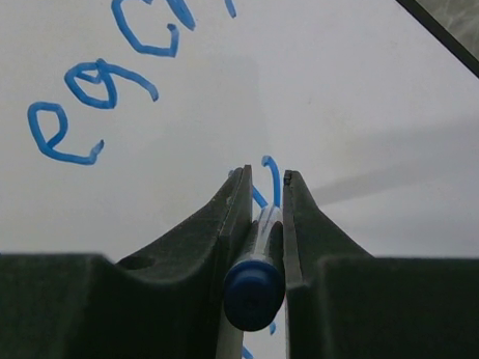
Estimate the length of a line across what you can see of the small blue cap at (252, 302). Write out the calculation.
Real size ≈ 1.2 cm
Opposite edges: (250, 330), (256, 260)
Apparent size = sqrt((256 - 250)^2 + (330 - 260)^2) = 70 px
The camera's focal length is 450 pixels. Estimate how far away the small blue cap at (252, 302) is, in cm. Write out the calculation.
Depth = focal length * real size / apparent size = 450 * 1.2 / 70 = 7.7 cm
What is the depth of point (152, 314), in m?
0.05
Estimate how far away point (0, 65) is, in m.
0.18
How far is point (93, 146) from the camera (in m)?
0.18
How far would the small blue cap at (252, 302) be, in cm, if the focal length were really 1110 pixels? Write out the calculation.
Depth = focal length * real size / apparent size = 1110 * 1.2 / 70 = 19.0 cm
